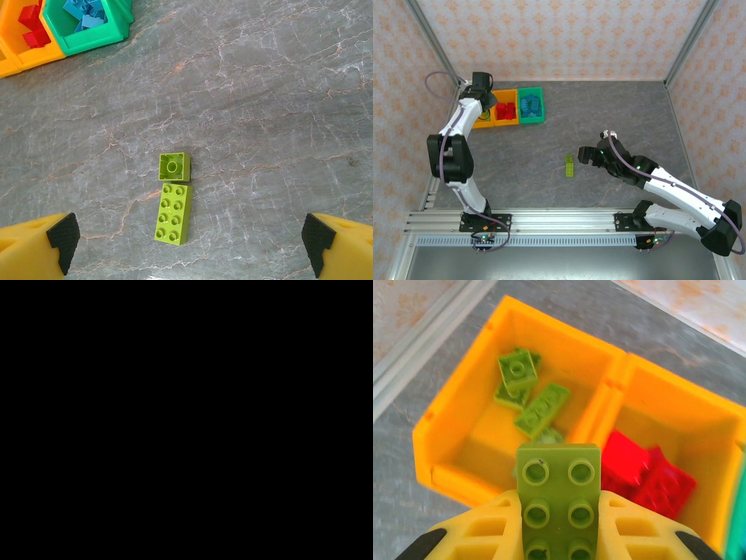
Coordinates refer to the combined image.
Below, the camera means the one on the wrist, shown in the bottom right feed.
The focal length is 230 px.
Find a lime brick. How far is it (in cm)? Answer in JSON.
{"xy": [559, 484], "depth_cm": 8.3}
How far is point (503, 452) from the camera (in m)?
0.243
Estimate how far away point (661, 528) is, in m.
0.066
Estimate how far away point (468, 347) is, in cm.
27.4
